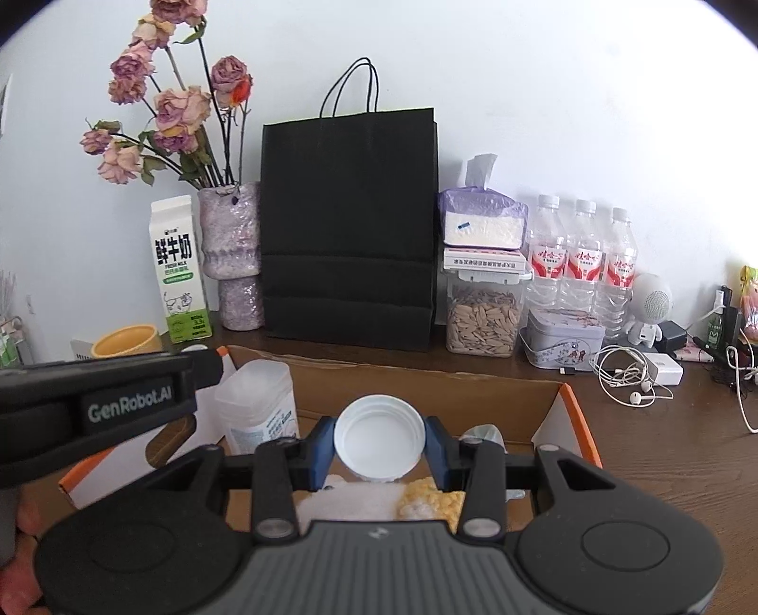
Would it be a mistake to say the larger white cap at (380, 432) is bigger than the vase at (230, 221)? Yes
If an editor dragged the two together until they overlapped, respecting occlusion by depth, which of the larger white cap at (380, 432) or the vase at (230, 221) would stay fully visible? The larger white cap
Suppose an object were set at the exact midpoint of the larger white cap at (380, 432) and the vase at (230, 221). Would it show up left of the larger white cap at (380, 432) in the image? Yes
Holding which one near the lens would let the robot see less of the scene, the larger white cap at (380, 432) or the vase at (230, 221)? The vase
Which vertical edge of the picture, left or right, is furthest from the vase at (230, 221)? Right
